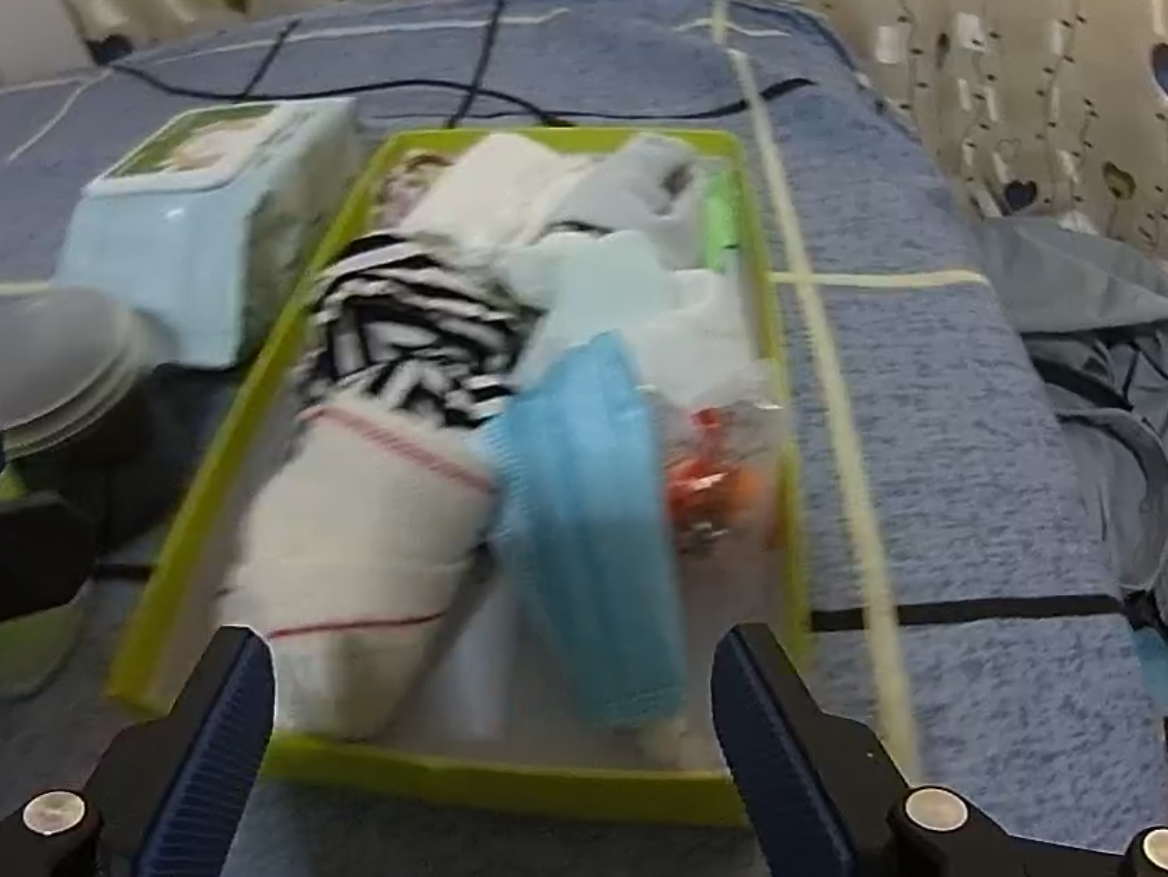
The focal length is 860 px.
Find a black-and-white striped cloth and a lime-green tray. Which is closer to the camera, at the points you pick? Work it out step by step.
Black-and-white striped cloth: pixel (408, 330), depth ≈ 23.8 cm
Lime-green tray: pixel (491, 775), depth ≈ 16.1 cm
Comparison: 16.1 < 23.8
Closer: lime-green tray
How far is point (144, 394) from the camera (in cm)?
24.2
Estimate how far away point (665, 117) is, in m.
0.44
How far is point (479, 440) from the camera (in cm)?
20.3
